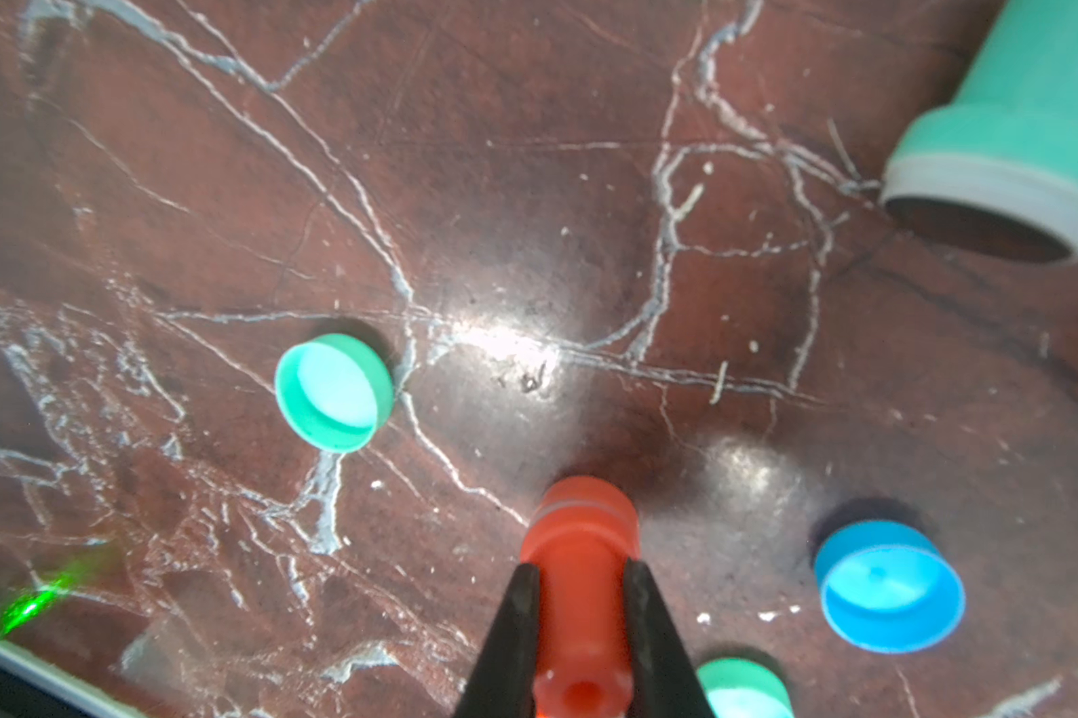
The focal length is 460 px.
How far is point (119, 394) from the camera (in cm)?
13.1
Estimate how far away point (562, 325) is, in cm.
9.9
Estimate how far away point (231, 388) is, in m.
0.12
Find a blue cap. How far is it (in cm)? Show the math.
Pixel: (889, 586)
Endpoints: (878, 521), (904, 652)
Span in the image = √((904 − 878)² + (652 − 521)²) = 134 px
Real span ≈ 2.8 cm
Distance from the camera = focal length × real span ÷ span in the image = 460 × 2.8 ÷ 134 = 9.6 cm
